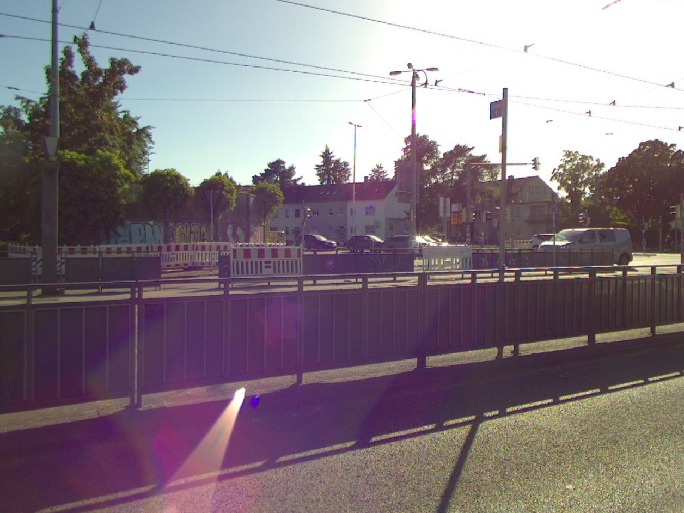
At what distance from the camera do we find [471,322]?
6049 millimetres

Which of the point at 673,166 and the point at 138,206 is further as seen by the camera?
the point at 673,166

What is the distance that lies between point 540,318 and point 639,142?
74.6 metres

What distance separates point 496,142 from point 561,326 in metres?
2.43

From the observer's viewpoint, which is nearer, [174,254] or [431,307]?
[431,307]

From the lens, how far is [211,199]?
25662 mm

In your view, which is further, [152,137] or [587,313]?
[152,137]

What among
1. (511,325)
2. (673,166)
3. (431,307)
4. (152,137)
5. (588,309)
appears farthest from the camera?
(673,166)

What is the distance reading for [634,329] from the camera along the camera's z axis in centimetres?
769

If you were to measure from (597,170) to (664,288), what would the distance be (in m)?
75.8

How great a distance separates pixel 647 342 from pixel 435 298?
3.45m

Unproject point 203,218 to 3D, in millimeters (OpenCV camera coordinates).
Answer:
(-6576, -1768, 25544)

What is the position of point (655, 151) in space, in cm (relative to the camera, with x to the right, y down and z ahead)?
(4037, -1301, 6800)

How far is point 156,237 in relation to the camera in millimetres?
23477

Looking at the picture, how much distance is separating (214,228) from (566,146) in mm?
63980

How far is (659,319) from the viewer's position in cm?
808

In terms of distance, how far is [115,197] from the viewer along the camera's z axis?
2221cm

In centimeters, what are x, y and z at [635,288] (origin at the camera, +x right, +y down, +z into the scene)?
(424, 45, 774)

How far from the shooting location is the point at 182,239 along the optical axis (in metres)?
22.2

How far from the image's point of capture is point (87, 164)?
20.8 meters

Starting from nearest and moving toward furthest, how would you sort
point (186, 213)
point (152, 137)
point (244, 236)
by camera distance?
point (186, 213) → point (244, 236) → point (152, 137)

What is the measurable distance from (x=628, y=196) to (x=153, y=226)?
62.9 metres

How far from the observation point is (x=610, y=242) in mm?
25875
